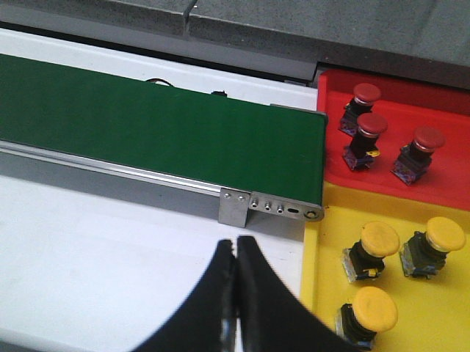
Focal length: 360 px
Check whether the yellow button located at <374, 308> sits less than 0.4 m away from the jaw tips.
Yes.
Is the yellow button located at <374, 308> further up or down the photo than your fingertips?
Down.
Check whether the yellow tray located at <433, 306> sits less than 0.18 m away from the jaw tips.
No.
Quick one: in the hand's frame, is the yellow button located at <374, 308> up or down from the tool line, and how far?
0.149 m down.
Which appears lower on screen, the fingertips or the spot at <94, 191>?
The fingertips.
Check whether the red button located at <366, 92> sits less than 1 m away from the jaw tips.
Yes.
